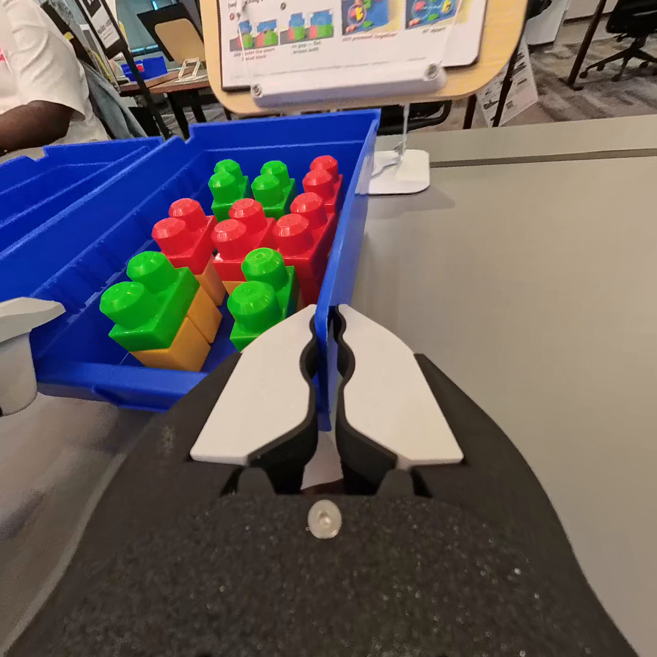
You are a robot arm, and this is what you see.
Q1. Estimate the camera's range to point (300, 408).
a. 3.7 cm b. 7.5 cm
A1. b

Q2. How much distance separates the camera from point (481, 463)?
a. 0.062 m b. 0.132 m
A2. a

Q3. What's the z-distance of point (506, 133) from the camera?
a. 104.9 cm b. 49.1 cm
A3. b

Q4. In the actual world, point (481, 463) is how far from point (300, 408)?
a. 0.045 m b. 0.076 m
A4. a

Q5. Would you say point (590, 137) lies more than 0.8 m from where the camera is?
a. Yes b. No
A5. b

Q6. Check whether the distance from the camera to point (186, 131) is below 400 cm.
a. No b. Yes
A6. b

